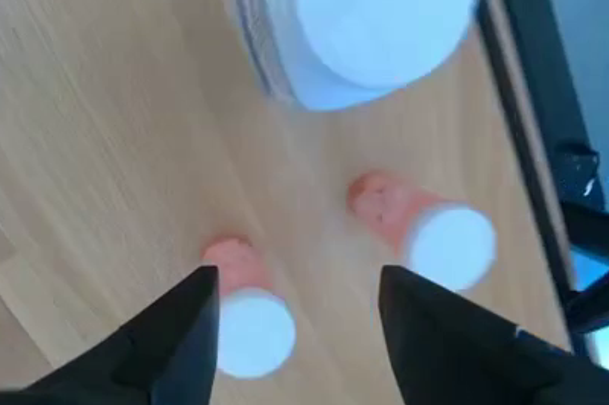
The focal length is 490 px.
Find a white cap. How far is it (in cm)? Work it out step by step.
Location: (256, 329)
Endpoints: (256, 288), (256, 378)
Apparent span = 378 - 288 = 90 px
Real span ≈ 2.7 cm
Depth = focal length · real span / apparent span = 490 · 2.7 / 90 = 14.7 cm
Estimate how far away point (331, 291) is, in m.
0.208
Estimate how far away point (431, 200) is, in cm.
15.1
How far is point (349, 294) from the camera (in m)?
0.210
